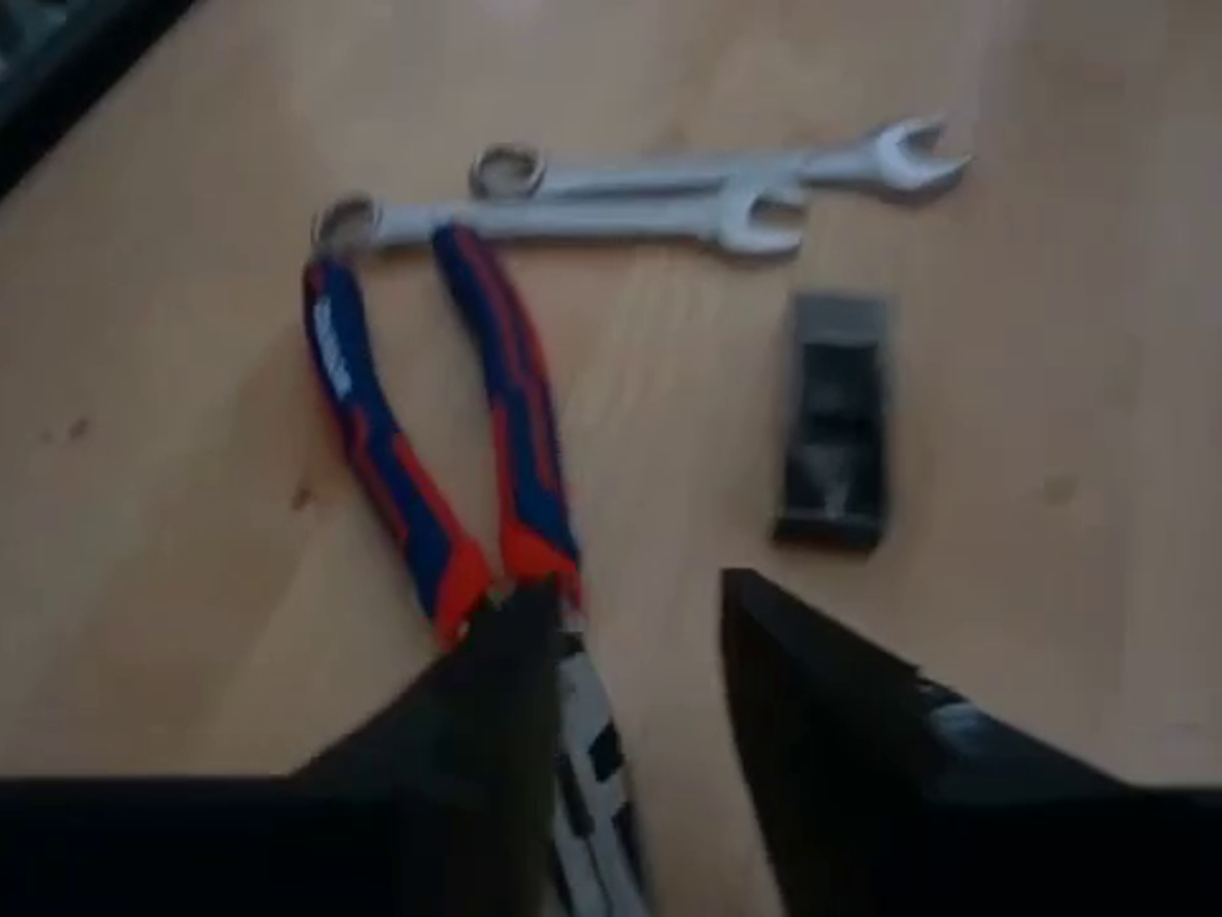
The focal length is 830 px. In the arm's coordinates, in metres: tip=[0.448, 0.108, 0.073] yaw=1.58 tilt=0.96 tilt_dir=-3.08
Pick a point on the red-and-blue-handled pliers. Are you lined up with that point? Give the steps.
Red-and-blue-handled pliers: pixel (591, 829)
Where the gripper would land if lowered vertically: (639, 755)
Gap right in the image: about -0.009 m
Gap up in the image: about -0.016 m
Image right, in the arm's axes = (cos(yaw), sin(yaw)) = (cos(1.58), sin(1.58)) = (-0.009, 1.000)
Image up, in the arm's axes = (-sin(yaw), cos(yaw)) = (-1.000, -0.009)
Move = gap right * image right + gap up * image up = -0.009 * (-0.009, 1.000) + (-0.016) * (-1.000, -0.009) = (0.016, -0.009) m
Goal = tip + move = (0.448, 0.108) + (0.016, -0.009) = (0.464, 0.099) m
Distance to move = sqrt(0.016^2 + (-0.009)^2) = 0.018 m
Lined up (within 0.02 m)? 0.018 < 0.02, so yes
